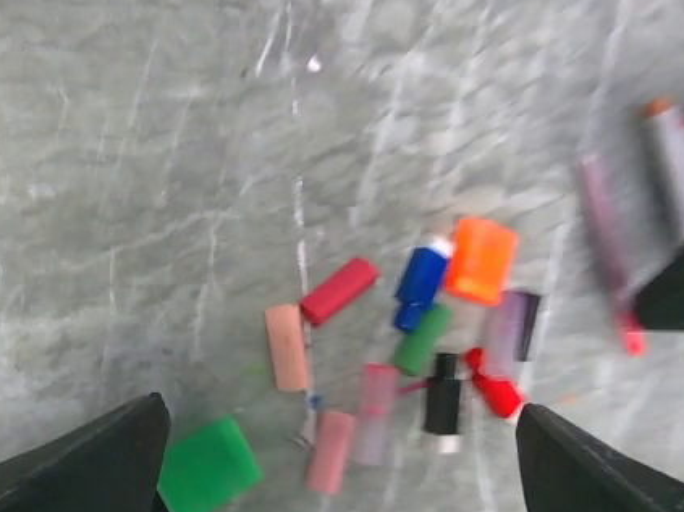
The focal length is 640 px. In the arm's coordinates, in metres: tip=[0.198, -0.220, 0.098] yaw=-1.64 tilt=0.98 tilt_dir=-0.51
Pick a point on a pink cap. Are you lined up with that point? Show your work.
Pink cap: pixel (327, 465)
Going straight down, the gripper lands at: (219, 382)
Gap right in the image ≈ 0.038 m
Gap up in the image ≈ -0.031 m
Image right, in the arm's axes = (cos(yaw), sin(yaw)) = (cos(-1.64), sin(-1.64)) = (-0.069, -0.998)
Image up, in the arm's axes = (-sin(yaw), cos(yaw)) = (0.998, -0.069)
Move = gap right × image right + gap up × image up = 0.038 × (-0.069, -0.998) + (-0.031) × (0.998, -0.069) = (-0.034, -0.036) m
Goal = tip + move = (0.198, -0.220) + (-0.034, -0.036) = (0.164, -0.256) m
Length of the move = √((-0.034)² + (-0.036)²) = 0.050 m
Lined up (within 0.02 m)? 0.050 ≥ 0.02, so no
